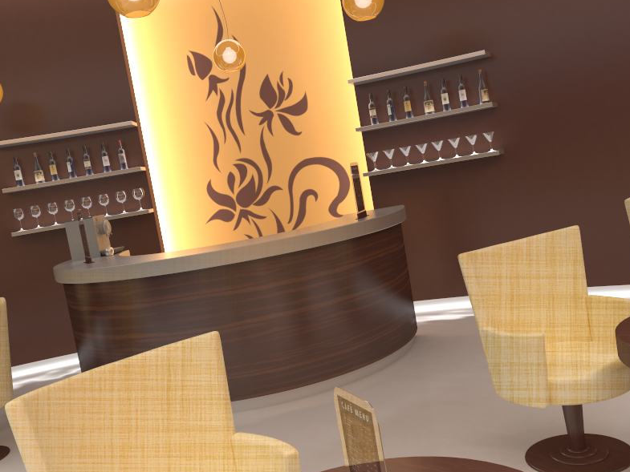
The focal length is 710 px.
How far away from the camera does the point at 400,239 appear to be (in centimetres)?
562

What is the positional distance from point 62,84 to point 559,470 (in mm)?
5847

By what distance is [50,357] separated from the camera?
711cm

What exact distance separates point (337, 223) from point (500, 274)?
1.79 metres

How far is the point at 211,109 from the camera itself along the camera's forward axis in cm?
778

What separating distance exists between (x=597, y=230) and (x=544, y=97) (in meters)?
1.24

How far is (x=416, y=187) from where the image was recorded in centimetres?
676

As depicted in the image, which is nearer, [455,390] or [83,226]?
[455,390]

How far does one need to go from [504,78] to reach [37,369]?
534 cm

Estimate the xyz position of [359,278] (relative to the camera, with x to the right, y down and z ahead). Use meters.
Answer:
(0.31, 0.30, 5.00)

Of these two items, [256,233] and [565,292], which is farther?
[256,233]

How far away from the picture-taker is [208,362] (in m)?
2.35

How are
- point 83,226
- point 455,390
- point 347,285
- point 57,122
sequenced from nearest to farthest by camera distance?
point 455,390 → point 347,285 → point 83,226 → point 57,122

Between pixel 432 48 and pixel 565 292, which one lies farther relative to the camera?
pixel 432 48

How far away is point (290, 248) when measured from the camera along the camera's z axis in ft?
15.3

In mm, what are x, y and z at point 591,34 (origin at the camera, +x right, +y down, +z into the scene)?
(2289, -1665, 5934)

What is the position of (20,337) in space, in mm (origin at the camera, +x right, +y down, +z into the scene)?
(-2928, 1013, 7032)

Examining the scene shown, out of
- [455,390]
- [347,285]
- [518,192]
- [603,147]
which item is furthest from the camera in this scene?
[518,192]

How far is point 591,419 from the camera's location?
3.66 meters

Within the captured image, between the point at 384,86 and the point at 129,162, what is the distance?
8.65 ft

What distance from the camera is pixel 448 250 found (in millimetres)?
6745

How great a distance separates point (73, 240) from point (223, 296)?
192 cm

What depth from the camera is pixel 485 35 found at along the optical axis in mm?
6343
